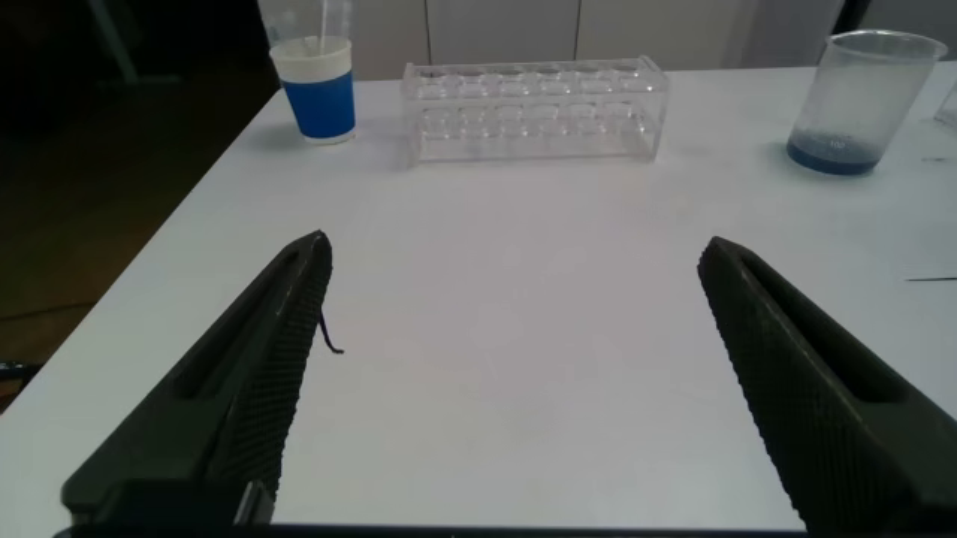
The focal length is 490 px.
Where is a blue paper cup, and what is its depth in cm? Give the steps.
Location: (310, 59)
Endpoints: (309, 38), (315, 142)
Size in pixels = √((315 − 309)² + (142 − 38)²) = 104 px
Physical size ≈ 9.8 cm
Depth = focal length × physical size ÷ size in pixels = 490 × 9.8 ÷ 104 = 46.2 cm
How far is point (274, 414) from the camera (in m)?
0.083
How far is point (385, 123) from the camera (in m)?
0.542
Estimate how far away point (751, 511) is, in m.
0.214
